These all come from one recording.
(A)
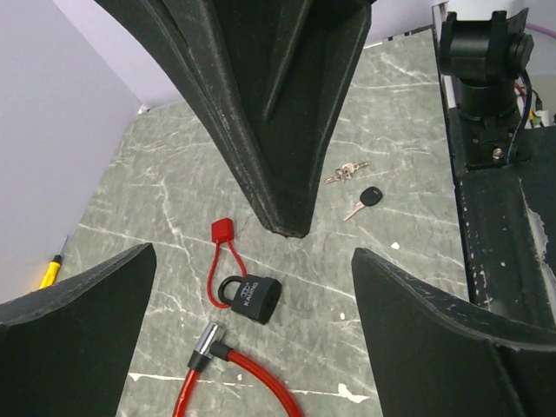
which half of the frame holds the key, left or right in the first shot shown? right
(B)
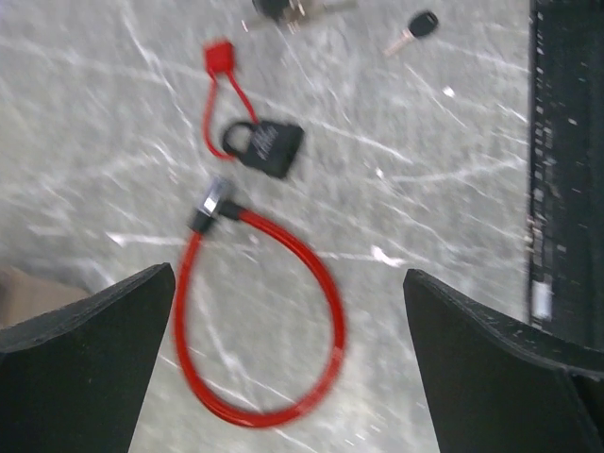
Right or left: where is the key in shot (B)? right
